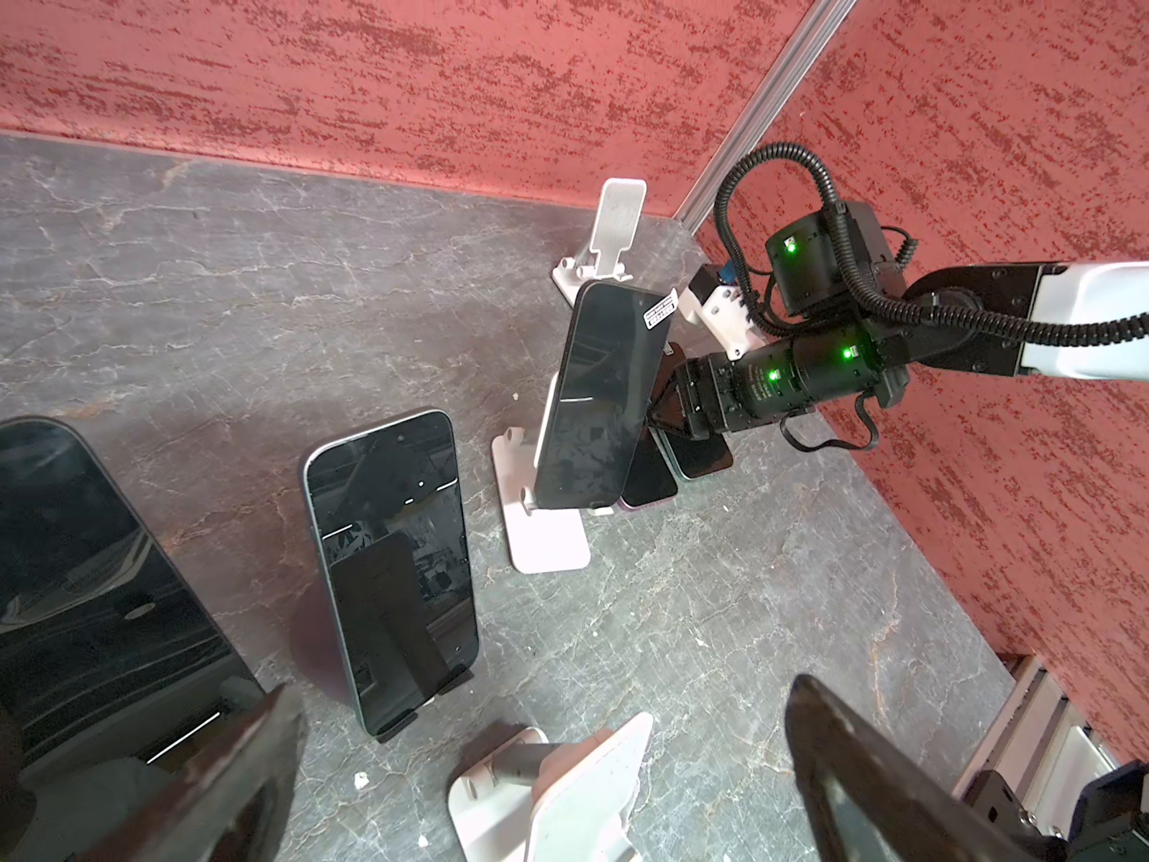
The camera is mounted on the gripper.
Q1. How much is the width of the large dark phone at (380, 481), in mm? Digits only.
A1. 70

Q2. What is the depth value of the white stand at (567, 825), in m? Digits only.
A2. 0.20

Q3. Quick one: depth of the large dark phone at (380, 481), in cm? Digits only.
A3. 21

